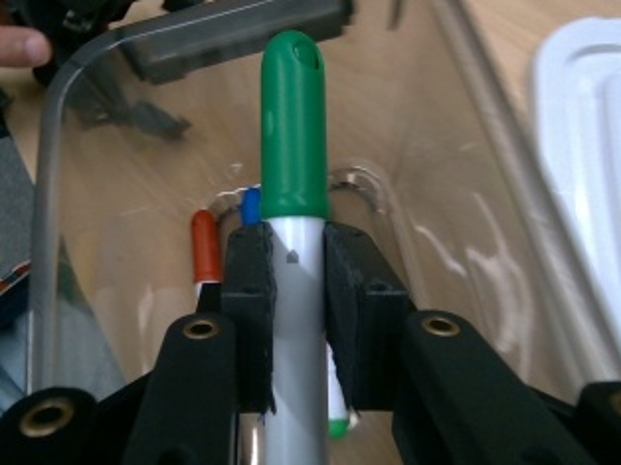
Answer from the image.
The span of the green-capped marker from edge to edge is 1.7 centimeters.
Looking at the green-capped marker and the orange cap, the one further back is the orange cap.
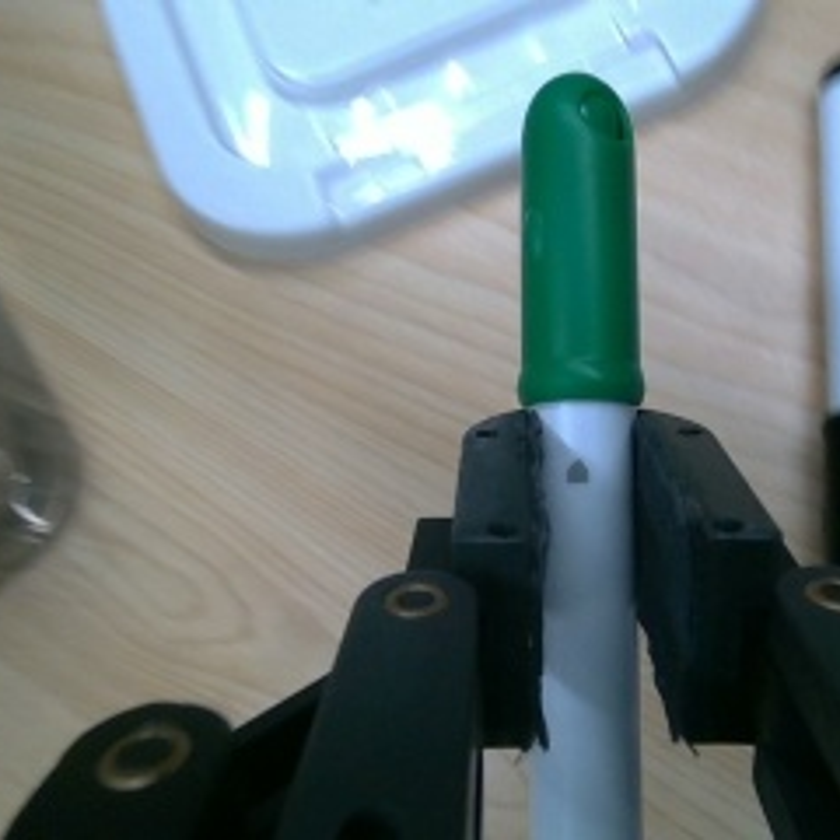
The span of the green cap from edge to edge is 1.6 centimeters.
